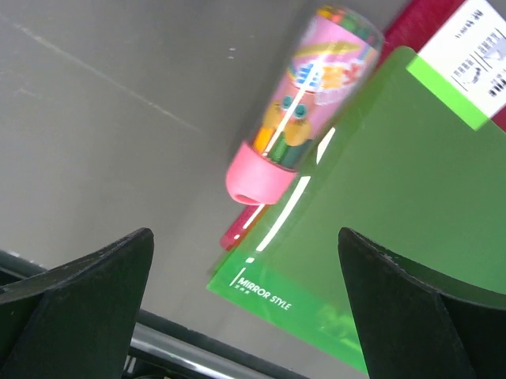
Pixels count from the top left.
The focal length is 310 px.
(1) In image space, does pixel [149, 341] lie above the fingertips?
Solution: No.
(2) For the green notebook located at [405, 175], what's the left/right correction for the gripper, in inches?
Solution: Something like 4.7 inches to the right.
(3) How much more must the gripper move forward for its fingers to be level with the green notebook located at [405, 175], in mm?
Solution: Roughly 78 millimetres ahead of the tips.
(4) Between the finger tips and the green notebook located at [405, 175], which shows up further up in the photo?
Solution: In the photo, the green notebook located at [405, 175] appears further up.
